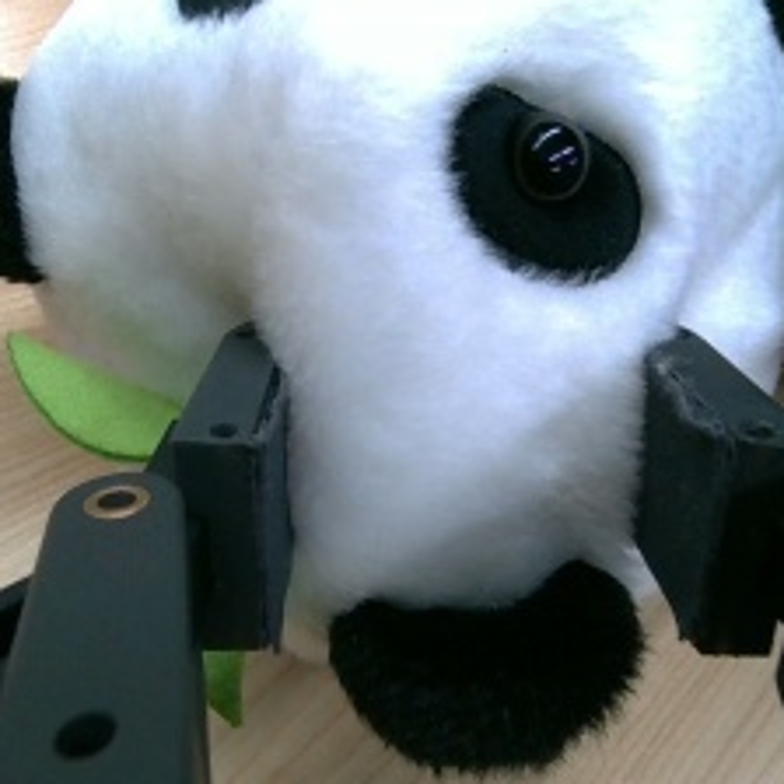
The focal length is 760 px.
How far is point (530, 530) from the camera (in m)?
0.09
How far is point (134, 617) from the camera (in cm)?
5.6
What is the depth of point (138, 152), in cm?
9.6
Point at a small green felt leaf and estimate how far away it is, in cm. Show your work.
Pixel: (103, 411)
Edges: (67, 432), (96, 368)
Size in the image = sqrt((96 - 67)^2 + (432 - 368)^2) = 70 px
Physical size: about 1.2 cm
Depth = focal length * physical size / size in the image = 760 * 1.2 / 70 = 13.0 cm
